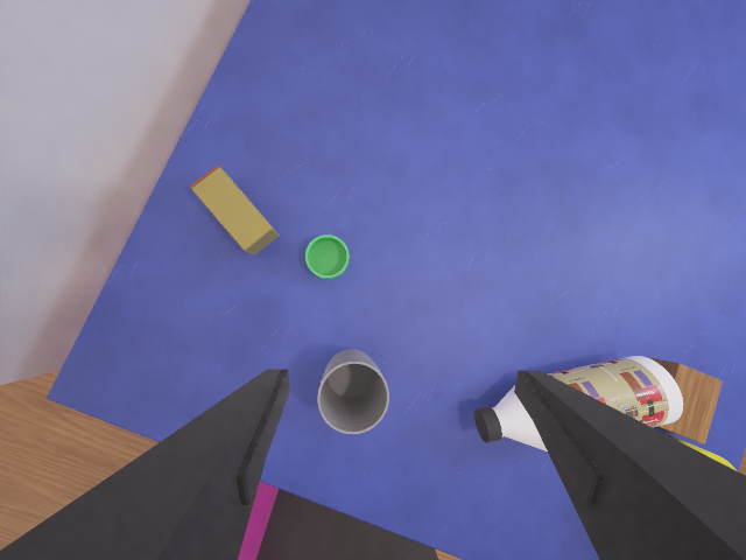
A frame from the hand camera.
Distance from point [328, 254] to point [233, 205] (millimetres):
98 mm
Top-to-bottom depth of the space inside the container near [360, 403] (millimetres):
76 mm
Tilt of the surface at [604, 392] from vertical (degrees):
57 degrees
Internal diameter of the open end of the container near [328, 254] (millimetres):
37 mm
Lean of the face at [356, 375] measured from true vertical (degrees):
90 degrees
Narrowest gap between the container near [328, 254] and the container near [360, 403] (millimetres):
72 mm
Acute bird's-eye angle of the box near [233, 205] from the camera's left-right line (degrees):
50 degrees
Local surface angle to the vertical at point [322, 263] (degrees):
90 degrees
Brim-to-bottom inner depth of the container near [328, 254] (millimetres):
21 mm
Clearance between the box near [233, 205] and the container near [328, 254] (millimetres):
34 mm
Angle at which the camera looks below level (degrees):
84 degrees
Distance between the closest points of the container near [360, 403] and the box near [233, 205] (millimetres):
127 mm
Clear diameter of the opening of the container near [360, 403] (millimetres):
52 mm
